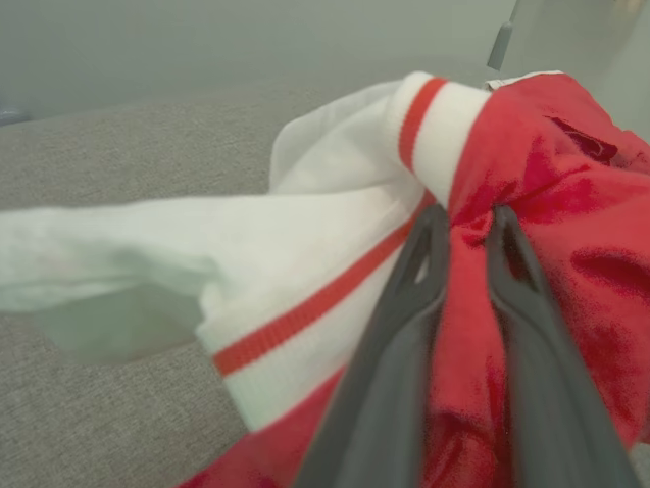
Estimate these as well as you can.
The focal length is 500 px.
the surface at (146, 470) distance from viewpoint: 20.4 centimetres
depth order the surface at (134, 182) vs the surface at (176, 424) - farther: the surface at (134, 182)
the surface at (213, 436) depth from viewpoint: 21.5 centimetres
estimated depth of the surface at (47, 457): 20.3 centimetres
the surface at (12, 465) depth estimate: 20.0 centimetres
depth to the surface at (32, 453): 20.3 centimetres
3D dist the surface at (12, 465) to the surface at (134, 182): 15.4 centimetres
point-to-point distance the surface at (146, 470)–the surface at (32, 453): 3.8 centimetres
